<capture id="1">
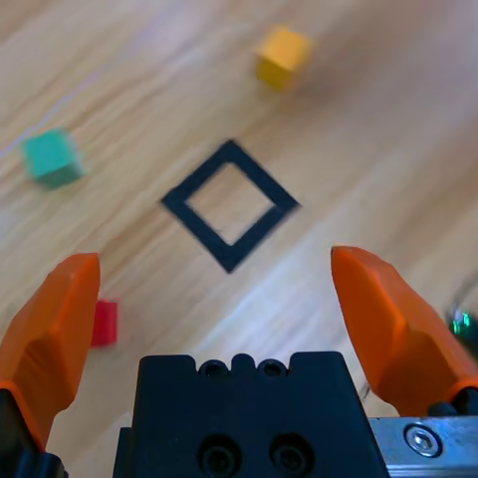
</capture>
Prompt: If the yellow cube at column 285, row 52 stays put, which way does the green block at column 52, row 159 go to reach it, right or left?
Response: Right

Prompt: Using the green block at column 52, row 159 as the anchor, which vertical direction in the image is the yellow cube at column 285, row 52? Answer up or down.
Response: Up

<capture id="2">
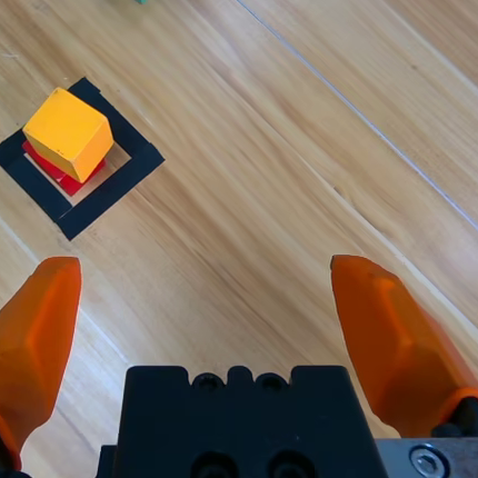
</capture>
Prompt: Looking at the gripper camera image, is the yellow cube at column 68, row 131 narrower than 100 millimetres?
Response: Yes

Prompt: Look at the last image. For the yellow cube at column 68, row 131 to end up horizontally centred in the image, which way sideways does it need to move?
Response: Right

